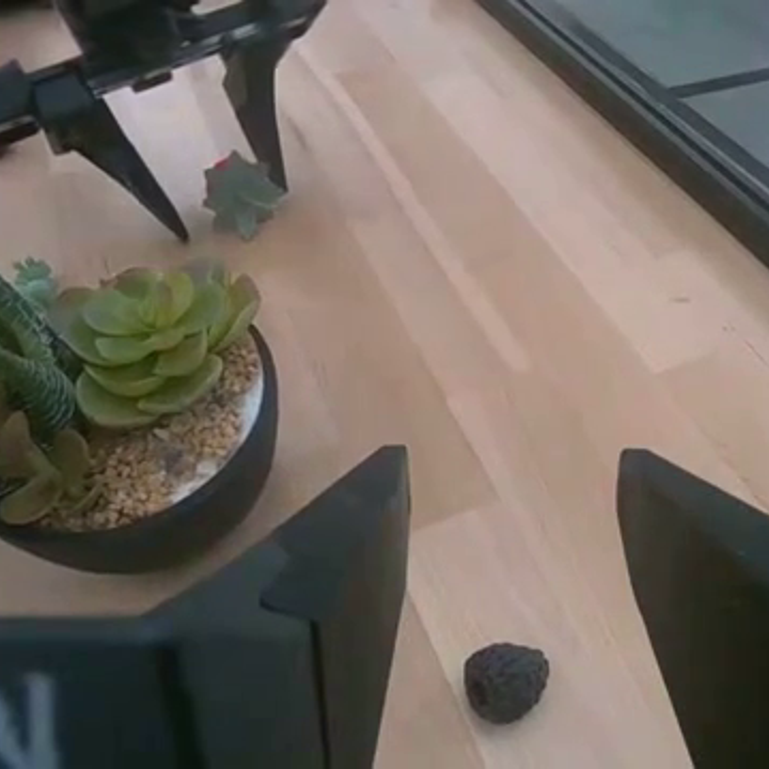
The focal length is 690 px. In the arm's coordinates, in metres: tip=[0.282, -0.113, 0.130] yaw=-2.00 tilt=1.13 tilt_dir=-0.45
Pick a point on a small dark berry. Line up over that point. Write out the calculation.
Small dark berry: pixel (507, 682)
Where the gripper would land: (460, 762)
Error right in the picture ≈ 0.015 m
Error up in the picture ≈ 0.019 m
Picture right, in the arm's axes = (cos(yaw), sin(yaw)) = (cos(-2.00), sin(-2.00)) = (-0.416, -0.909)
Picture up, in the arm's axes = (-sin(yaw), cos(yaw)) = (0.909, -0.416)
Move = error right · picture right + error up · picture up = 0.015 · (-0.416, -0.909) + 0.019 · (0.909, -0.416) = (0.011, -0.022) m
New position = tip + move = (0.282, -0.113) + (0.011, -0.022) = (0.293, -0.135) m
Length of the move = √(0.011² + (-0.022)²) = 0.025 m
Lined up already (within 0.02 m)? 0.025 ≥ 0.02, so no
